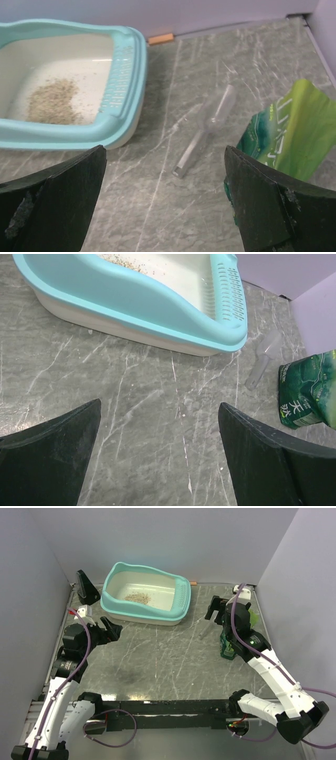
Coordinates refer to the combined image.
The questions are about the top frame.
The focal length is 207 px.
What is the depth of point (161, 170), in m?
0.455
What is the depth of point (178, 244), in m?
0.391
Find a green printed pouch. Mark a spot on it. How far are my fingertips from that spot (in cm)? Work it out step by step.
Where the fingertips would meet: pixel (164, 150), depth ≈ 14.9 cm
Green printed pouch: pixel (283, 136), depth ≈ 24.4 cm
Ahead = object depth - fingertip depth = 24.4 - 14.9 = 9.5 cm
Right of the fingertips ≈ 13.9 cm
Down from the fingertips ≈ -0.4 cm
Total distance = √(ahead² + right² + down²) = √(9.5² + 13.9² + (-0.4)²) = 16.8 cm
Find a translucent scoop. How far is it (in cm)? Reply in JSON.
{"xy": [207, 129], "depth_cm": 47.3}
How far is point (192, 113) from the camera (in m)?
0.497
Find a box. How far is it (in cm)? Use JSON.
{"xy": [123, 79], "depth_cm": 43.8}
